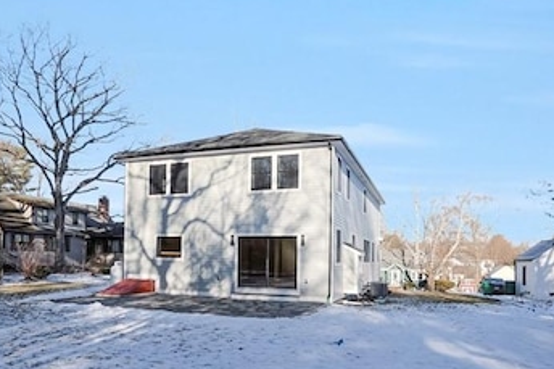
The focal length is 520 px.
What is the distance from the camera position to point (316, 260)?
1763cm

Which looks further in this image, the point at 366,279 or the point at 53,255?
the point at 53,255

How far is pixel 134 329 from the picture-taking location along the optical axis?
10.4 metres

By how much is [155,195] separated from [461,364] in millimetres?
14381

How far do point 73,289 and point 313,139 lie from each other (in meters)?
12.1

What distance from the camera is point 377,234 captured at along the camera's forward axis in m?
32.6

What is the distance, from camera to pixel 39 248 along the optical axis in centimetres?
3374

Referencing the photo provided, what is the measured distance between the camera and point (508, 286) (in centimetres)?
4501

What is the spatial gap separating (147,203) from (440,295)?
617 inches

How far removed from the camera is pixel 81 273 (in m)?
33.5

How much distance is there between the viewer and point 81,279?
92.4 feet

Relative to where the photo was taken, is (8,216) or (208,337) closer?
(208,337)

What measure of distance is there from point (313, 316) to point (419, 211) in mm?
32673

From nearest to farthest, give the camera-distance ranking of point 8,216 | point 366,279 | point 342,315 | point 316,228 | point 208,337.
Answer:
point 208,337 → point 342,315 → point 316,228 → point 366,279 → point 8,216

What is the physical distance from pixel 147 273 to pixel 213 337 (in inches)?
428

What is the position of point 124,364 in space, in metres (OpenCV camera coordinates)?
(-2.17, 2.57, 7.10)

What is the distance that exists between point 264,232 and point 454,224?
29579 millimetres

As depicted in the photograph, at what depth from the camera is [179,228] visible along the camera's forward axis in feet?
64.2

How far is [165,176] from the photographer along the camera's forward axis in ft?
66.0

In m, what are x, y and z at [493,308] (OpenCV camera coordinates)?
(7.91, 4.63, 20.20)

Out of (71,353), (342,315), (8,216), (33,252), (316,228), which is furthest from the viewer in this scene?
(8,216)

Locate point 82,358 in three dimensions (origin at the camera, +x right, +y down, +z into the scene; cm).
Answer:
(-292, 261, 742)

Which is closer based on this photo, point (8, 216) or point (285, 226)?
point (285, 226)
